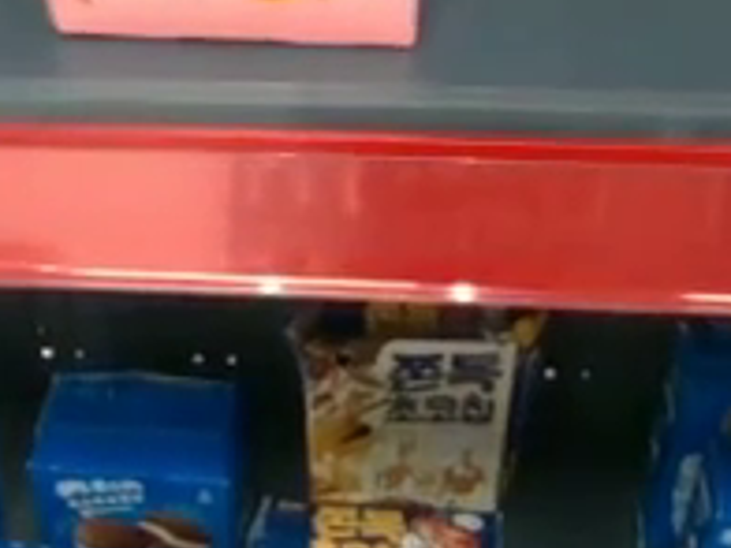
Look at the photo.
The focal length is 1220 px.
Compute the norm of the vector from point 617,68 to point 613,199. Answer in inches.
That's roughly 1.4in.
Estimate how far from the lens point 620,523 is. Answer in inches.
I'd say 27.4in.
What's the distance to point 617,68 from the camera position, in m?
About 0.308m.
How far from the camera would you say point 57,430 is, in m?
About 0.628m.
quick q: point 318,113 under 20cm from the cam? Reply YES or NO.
NO
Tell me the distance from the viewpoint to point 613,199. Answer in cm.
Roughly 29.3cm.
